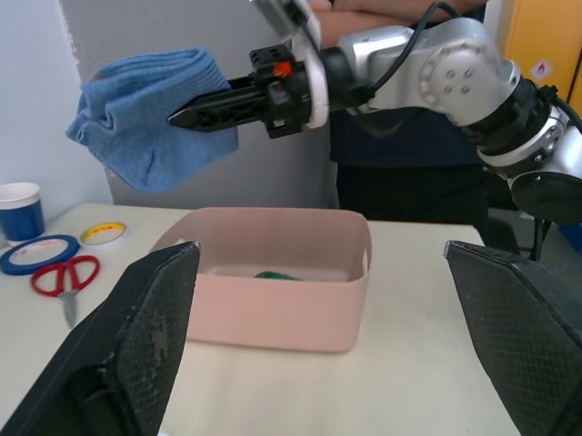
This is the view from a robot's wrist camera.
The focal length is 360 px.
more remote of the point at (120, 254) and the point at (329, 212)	point at (120, 254)
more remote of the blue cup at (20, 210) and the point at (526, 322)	blue cup at (20, 210)
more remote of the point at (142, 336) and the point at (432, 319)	point at (432, 319)
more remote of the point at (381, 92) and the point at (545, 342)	point at (381, 92)
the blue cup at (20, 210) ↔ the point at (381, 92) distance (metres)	0.627
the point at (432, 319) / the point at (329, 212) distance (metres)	0.173
